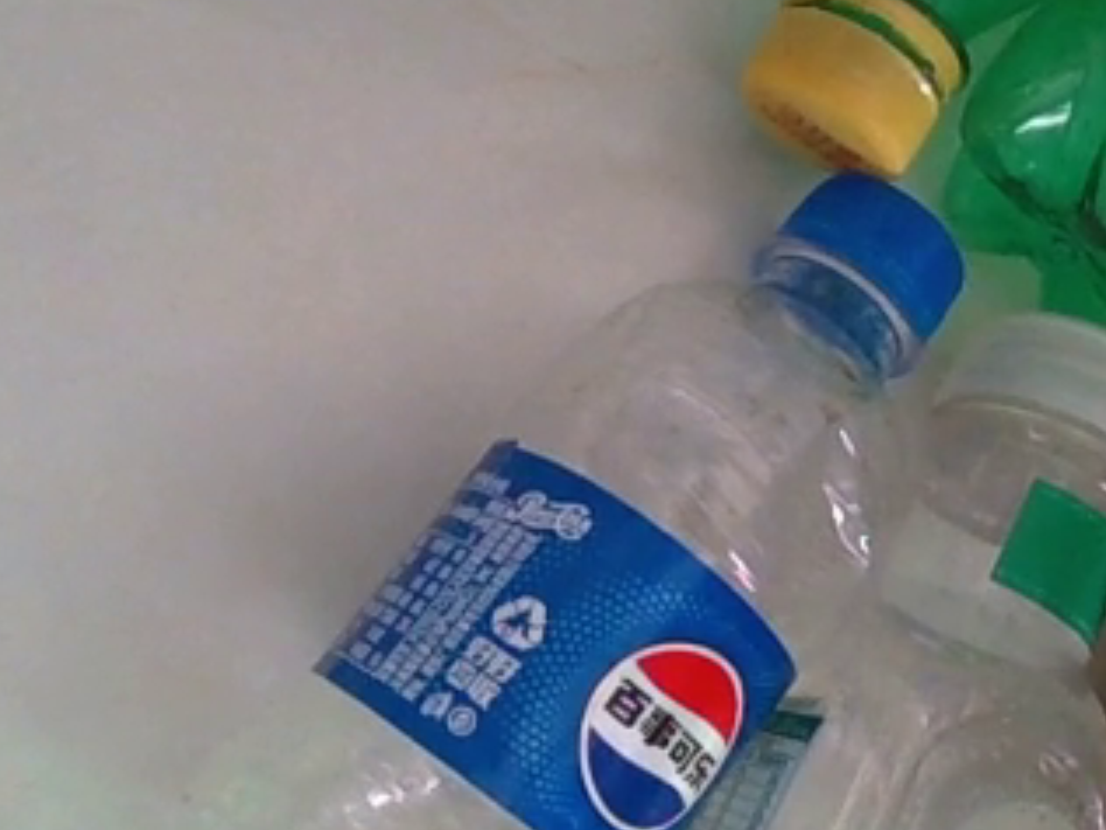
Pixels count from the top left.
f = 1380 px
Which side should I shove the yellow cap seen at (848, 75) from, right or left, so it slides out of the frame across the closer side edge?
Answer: Left.
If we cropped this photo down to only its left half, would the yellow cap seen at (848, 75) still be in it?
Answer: No.
